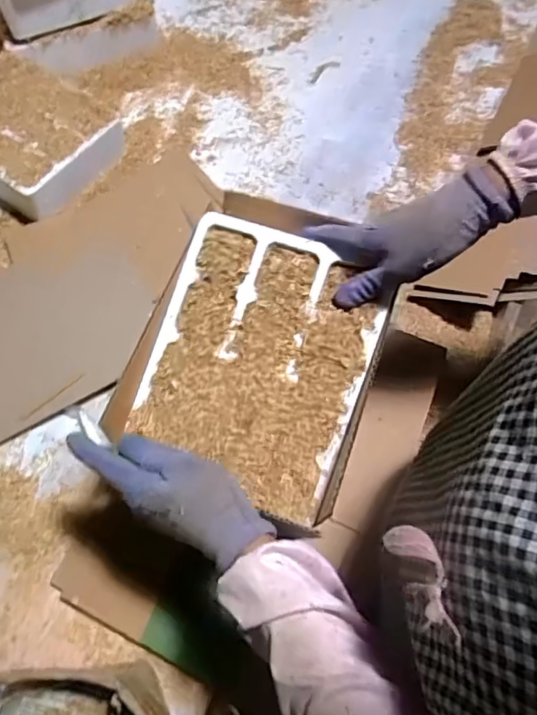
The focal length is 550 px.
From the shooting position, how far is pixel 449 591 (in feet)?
0.936

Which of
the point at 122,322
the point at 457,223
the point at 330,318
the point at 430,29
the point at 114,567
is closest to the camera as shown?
the point at 457,223

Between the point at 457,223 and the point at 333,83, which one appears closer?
the point at 457,223

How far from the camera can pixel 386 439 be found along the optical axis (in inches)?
24.36

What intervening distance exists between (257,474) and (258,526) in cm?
9.0

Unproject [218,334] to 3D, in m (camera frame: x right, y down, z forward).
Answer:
(-0.048, -0.022, 0.489)

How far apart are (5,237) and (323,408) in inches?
20.01

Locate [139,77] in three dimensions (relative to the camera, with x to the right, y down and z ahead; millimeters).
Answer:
(-210, -451, 840)

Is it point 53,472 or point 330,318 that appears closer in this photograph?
point 330,318

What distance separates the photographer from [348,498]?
1.970 feet

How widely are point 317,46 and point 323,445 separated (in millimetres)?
728

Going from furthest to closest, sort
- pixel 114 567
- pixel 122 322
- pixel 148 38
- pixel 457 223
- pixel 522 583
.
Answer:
pixel 148 38 > pixel 122 322 > pixel 114 567 > pixel 457 223 > pixel 522 583

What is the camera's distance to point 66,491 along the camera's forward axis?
1.918 feet

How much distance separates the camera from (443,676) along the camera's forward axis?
0.294m

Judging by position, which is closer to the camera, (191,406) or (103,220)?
(191,406)

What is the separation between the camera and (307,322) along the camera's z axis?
19.06 inches

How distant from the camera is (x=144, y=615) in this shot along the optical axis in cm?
53.2

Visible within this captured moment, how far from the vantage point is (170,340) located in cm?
49.4

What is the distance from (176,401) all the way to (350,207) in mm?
433

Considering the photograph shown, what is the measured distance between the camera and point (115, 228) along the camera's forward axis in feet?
2.359

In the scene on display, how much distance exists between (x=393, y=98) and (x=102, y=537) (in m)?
0.763

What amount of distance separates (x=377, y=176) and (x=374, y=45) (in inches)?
11.02

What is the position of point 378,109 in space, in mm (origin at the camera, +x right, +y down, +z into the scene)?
(163, -384, 862)
